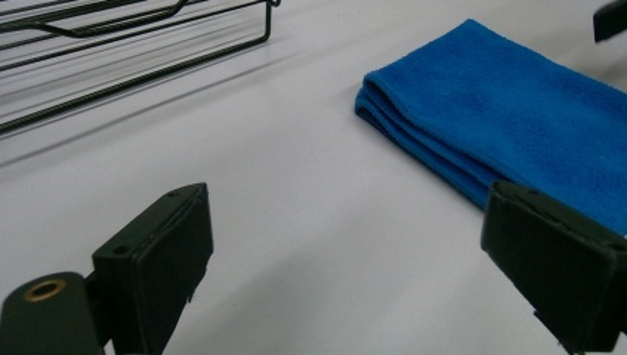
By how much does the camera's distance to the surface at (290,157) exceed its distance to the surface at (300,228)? 26 millimetres
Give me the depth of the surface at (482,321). 139 millimetres
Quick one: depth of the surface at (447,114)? 199 millimetres
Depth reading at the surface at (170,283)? 72 millimetres
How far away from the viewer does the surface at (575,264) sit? 65 millimetres
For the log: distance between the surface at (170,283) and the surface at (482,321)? 131 millimetres
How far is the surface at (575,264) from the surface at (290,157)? 140 millimetres
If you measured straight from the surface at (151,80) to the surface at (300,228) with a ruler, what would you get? 145 millimetres
